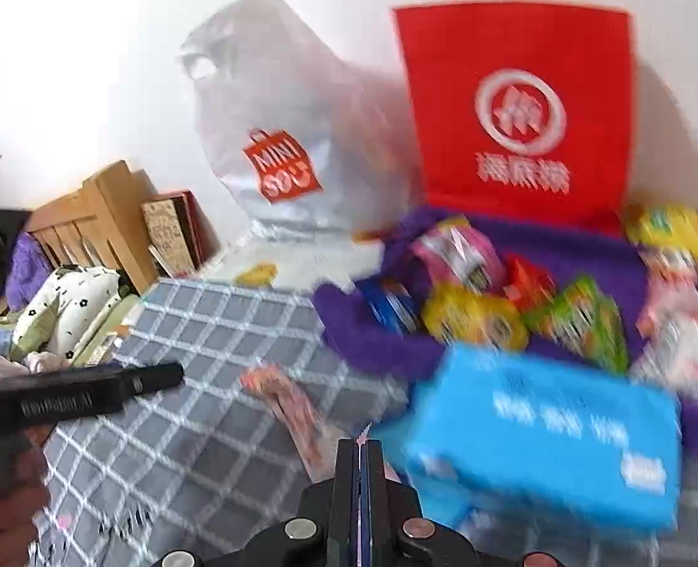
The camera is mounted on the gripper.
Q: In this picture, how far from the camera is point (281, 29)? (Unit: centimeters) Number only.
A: 34.7
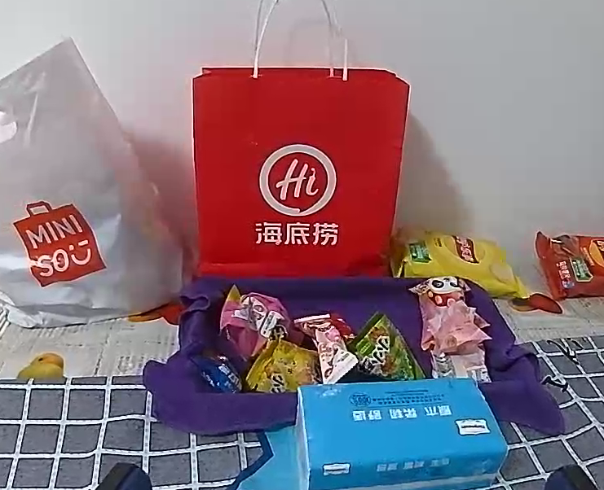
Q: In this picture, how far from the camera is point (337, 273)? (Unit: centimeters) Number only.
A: 60.3
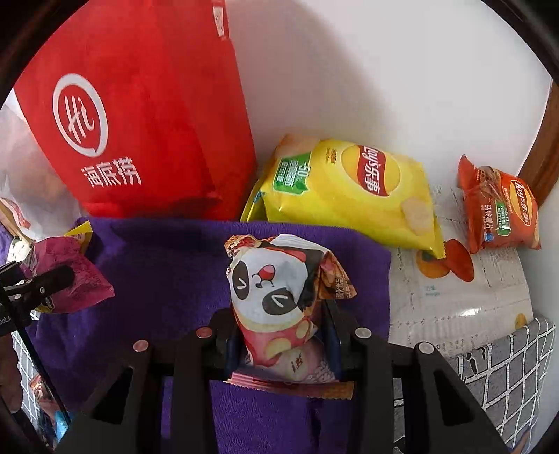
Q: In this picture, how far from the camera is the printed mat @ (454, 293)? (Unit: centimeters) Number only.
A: 15.3
